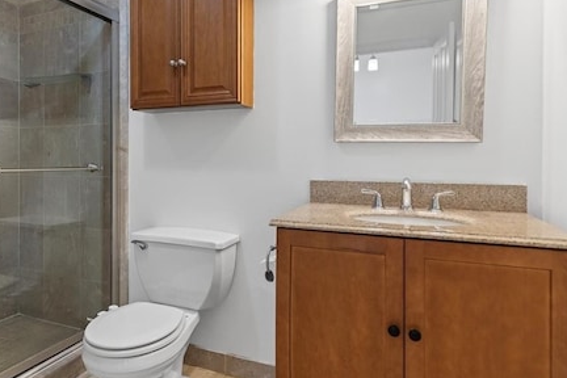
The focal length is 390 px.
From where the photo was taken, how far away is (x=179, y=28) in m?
1.73

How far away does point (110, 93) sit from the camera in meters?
2.10

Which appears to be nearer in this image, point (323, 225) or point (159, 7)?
point (323, 225)

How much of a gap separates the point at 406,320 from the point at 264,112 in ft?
3.56

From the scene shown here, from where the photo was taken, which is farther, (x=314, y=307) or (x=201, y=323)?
(x=201, y=323)

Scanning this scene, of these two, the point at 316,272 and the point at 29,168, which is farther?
the point at 29,168

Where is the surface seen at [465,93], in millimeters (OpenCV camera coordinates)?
(710, -385, 1617)

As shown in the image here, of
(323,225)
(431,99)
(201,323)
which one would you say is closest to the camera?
(323,225)

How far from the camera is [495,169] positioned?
164 cm

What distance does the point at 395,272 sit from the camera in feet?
3.89

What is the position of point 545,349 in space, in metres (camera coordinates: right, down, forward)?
(0.65, 0.40, 1.10)

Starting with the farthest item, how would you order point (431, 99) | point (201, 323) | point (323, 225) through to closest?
1. point (201, 323)
2. point (431, 99)
3. point (323, 225)

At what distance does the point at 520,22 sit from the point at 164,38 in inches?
58.7

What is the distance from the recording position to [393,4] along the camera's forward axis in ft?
5.46

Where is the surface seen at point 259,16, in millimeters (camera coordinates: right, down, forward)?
(-121, -840, 1815)

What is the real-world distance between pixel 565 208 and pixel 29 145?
238cm

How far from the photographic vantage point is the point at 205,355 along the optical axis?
2.03 meters

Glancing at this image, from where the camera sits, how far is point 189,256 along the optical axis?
69.6 inches

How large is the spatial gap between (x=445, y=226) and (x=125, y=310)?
1.30m

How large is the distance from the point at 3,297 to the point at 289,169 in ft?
5.57

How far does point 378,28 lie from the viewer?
1686 millimetres

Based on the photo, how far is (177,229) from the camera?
6.52ft

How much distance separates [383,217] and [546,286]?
573 millimetres
